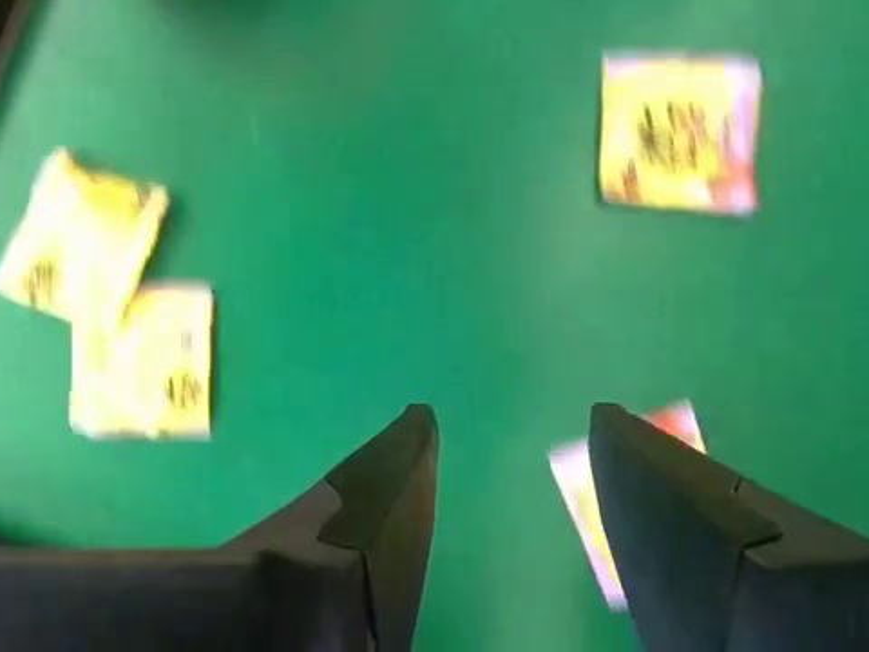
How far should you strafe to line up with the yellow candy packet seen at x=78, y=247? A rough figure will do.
left by 22 centimetres
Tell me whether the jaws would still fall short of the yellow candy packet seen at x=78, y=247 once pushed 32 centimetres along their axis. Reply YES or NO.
NO
